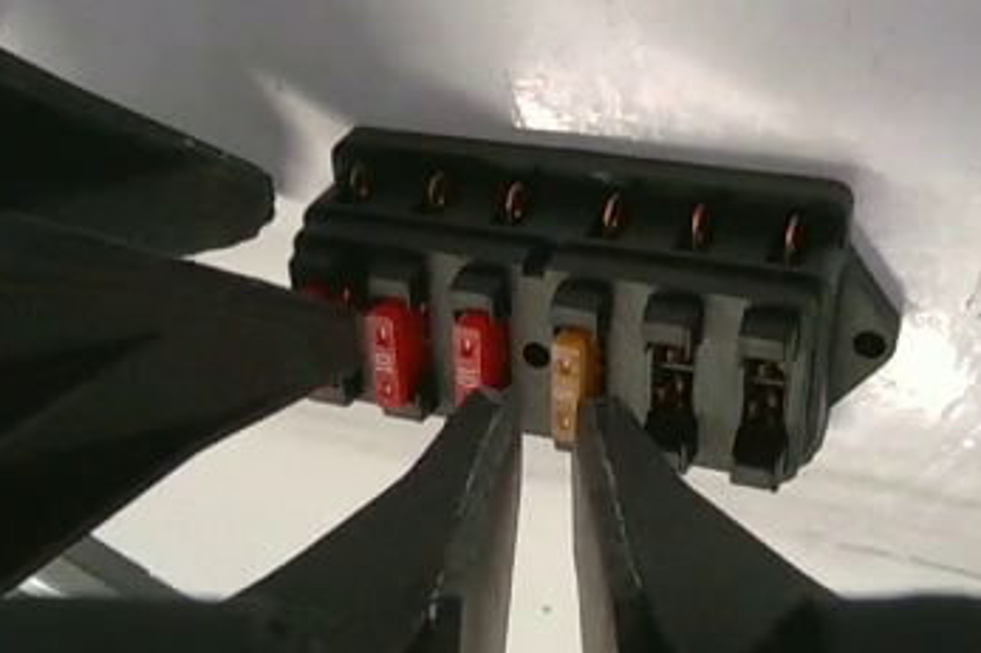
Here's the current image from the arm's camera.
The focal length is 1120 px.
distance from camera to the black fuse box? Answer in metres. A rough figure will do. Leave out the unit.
0.18

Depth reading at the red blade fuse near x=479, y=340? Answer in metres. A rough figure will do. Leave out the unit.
0.19

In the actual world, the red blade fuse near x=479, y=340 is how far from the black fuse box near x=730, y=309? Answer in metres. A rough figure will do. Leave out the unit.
0.04

